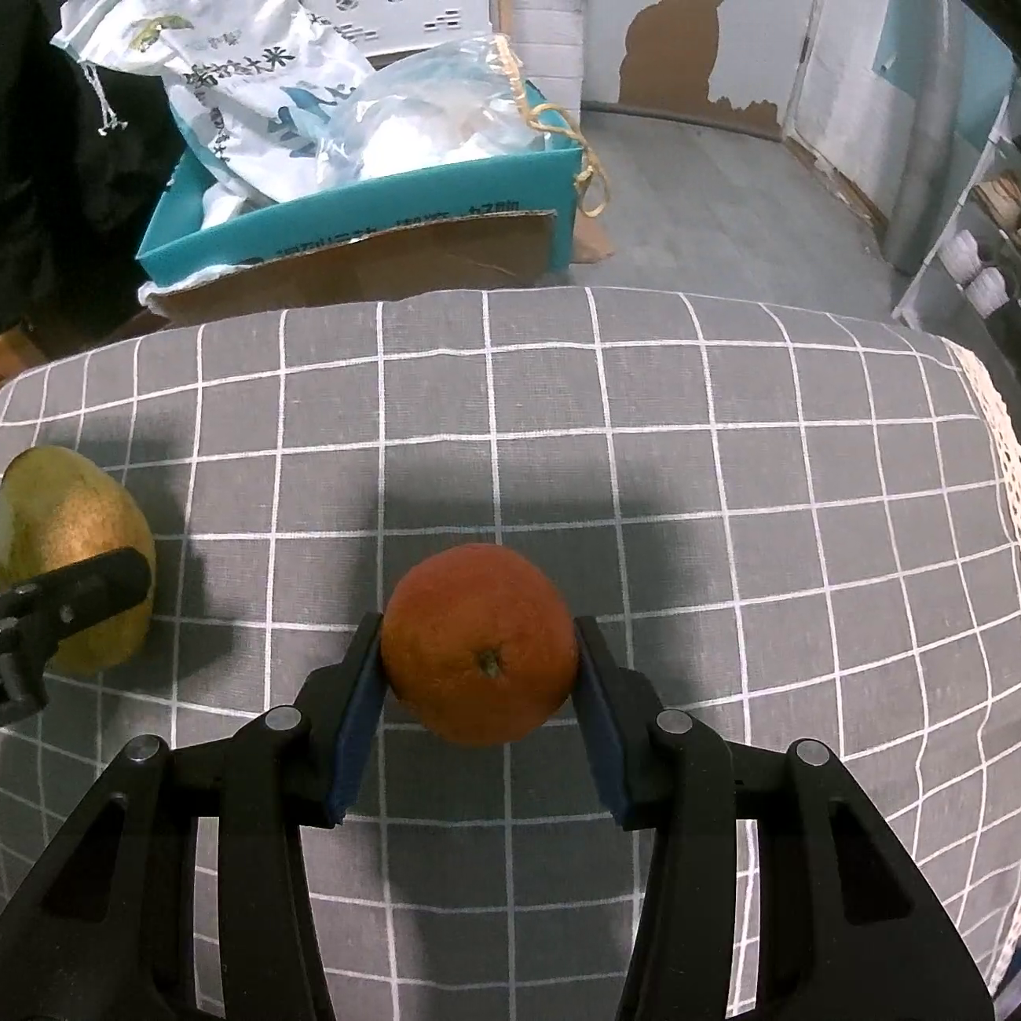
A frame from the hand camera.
Coming at the yellow fruit at pixel (63, 512) from the side opposite the large orange at pixel (477, 643): is that the left or right in the camera image?
left
Rotate this picture by 180°. Which side is the large orange at pixel (477, 643) on relative to the yellow fruit at pixel (63, 512), left or right?
left
